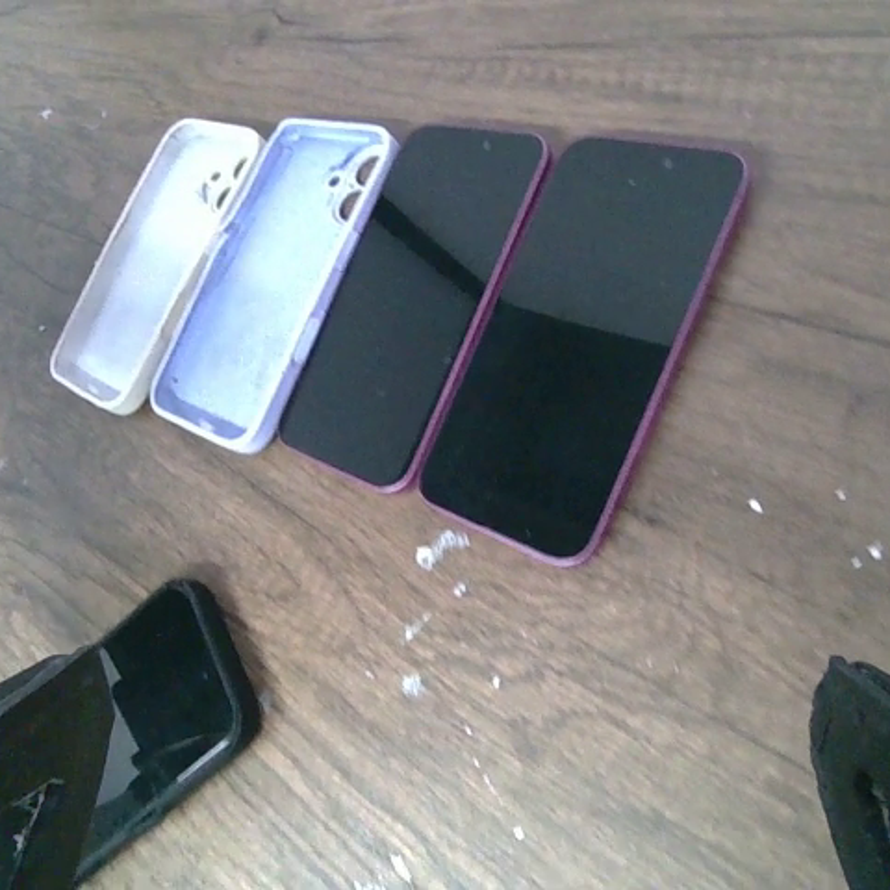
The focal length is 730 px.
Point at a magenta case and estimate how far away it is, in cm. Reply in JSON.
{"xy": [670, 371], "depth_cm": 22.7}
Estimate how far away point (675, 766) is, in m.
0.20
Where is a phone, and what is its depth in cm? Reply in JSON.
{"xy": [570, 371], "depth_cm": 24.2}
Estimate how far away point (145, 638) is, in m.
0.29
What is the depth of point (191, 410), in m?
0.32
